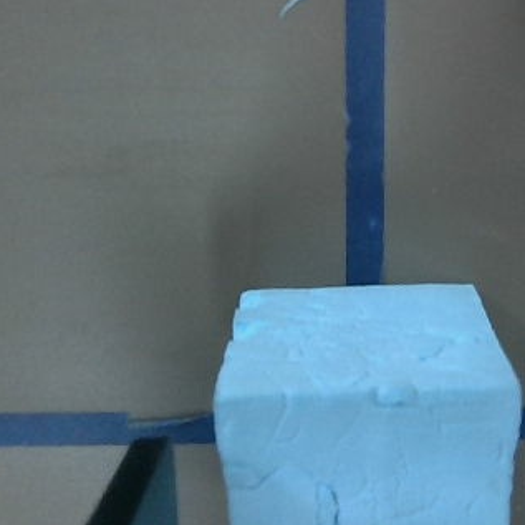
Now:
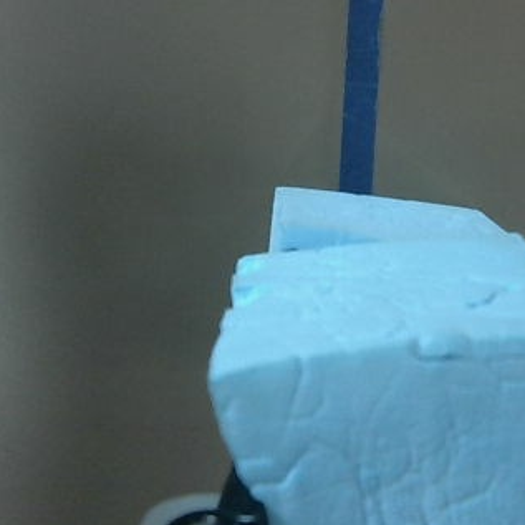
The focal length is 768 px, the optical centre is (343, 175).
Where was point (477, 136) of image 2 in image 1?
out of view
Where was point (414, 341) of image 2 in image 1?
moved
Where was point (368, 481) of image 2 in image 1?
moved
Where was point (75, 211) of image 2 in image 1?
out of view
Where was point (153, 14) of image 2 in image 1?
out of view
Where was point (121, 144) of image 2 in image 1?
out of view
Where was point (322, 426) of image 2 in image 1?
moved
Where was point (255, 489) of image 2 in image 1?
moved
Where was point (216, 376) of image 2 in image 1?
moved
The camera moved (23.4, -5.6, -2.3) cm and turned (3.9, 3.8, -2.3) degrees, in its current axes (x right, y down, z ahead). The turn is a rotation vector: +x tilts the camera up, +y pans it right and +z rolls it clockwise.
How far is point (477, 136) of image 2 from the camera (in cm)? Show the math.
In image 1: out of view, so can't triangulate
Depth by eye ≈ 22.8 cm
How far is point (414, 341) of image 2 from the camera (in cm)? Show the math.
In image 1: it moved, so can't triangulate
Depth by eye ≈ 11.9 cm
